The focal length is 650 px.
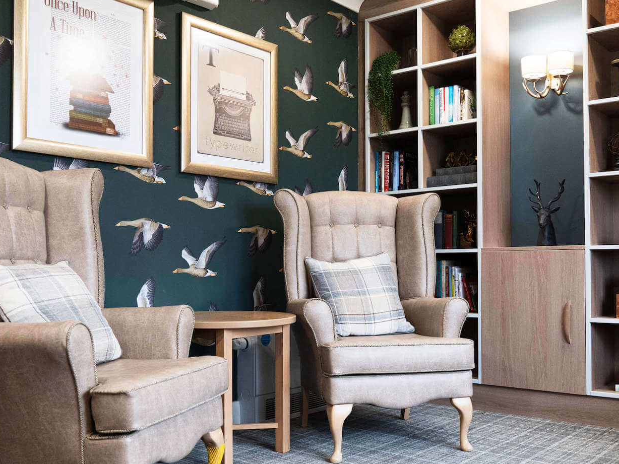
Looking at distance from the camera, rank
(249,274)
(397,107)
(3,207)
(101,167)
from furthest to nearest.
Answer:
(397,107) > (249,274) > (101,167) > (3,207)

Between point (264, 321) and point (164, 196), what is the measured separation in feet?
3.08

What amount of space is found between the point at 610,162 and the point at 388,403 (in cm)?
187

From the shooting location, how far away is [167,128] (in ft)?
10.5

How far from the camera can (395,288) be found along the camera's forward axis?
3238mm

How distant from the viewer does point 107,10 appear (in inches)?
117

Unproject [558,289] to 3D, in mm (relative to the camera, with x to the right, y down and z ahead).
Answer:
(1295, 300, 3329)

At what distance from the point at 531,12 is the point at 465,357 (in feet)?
7.68

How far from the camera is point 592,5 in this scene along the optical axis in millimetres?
3420

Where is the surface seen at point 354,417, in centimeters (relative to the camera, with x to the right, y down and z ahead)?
(24, 99, 341)

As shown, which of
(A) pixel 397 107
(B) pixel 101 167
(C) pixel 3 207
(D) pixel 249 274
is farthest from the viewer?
(A) pixel 397 107

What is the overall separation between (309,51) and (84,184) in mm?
1948

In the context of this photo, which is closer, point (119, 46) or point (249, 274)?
point (119, 46)

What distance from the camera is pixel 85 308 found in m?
2.22

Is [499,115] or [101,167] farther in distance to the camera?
[499,115]

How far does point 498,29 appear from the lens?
3.94 meters

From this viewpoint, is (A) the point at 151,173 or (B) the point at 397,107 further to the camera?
(B) the point at 397,107

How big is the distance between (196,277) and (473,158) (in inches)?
73.6

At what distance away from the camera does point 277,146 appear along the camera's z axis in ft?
12.3

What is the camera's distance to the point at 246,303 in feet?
11.7

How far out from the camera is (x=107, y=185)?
2.96 meters

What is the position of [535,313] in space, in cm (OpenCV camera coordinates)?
(120, 44, 340)

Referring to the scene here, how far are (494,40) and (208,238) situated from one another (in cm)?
207
